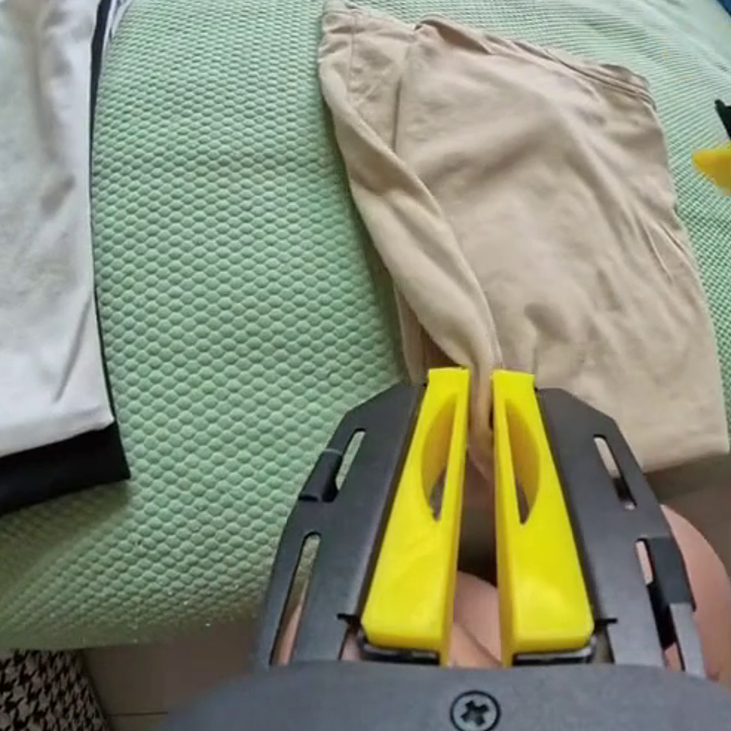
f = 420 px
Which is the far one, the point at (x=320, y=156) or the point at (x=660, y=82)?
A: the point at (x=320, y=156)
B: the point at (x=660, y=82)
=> B
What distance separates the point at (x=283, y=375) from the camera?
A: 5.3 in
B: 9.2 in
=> B
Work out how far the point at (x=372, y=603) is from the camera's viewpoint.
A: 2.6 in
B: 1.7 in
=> A
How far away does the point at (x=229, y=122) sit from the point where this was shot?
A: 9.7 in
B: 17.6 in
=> A
